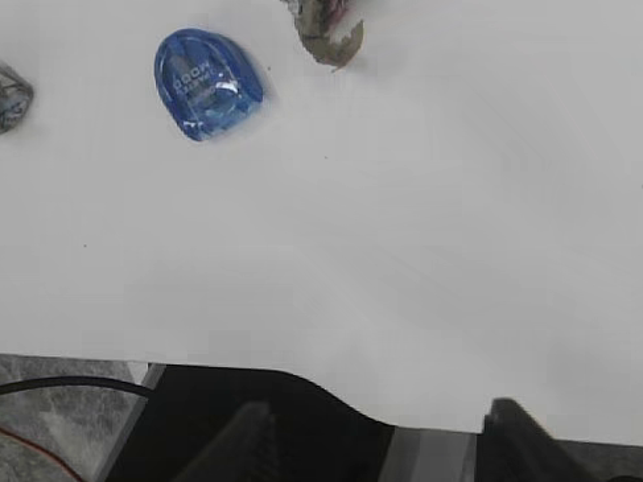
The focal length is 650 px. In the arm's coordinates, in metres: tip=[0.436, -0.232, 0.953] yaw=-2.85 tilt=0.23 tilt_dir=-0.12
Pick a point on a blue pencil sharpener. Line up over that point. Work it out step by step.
Blue pencil sharpener: pixel (206, 78)
Spot straight below the gripper: (448, 220)
Gap right in the picture ≈ -0.096 m
Gap up in the picture ≈ 0.056 m
Picture right, in the arm's axes = (cos(yaw), sin(yaw)) = (cos(-2.85), sin(-2.85)) = (-0.958, -0.287)
Picture up, in the arm's axes = (-sin(yaw), cos(yaw)) = (0.287, -0.958)
Move = gap right · picture right + gap up · picture up = -0.096 · (-0.958, -0.287) + 0.056 · (0.287, -0.958) = (0.108, -0.026) m
Goal = tip + move = (0.436, -0.232) + (0.108, -0.026) = (0.544, -0.258) m
Length of the move = √(0.108² + (-0.026)²) = 0.111 m
Lined up before the move (within 0.02 m)? 0.111 ≥ 0.02, so no
